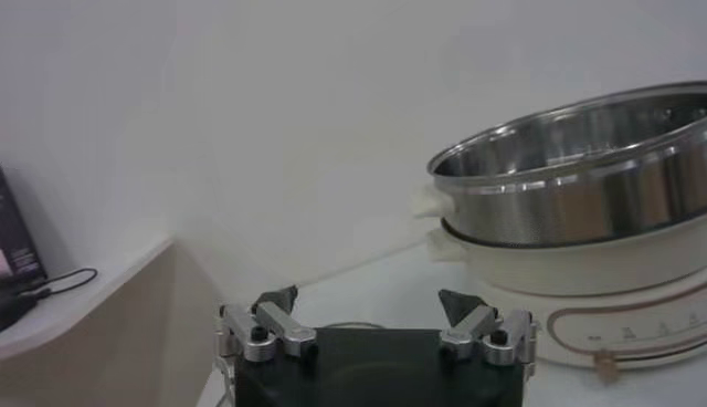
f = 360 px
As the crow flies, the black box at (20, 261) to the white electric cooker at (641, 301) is 99.3 cm.
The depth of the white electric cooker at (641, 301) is 32.2 cm.
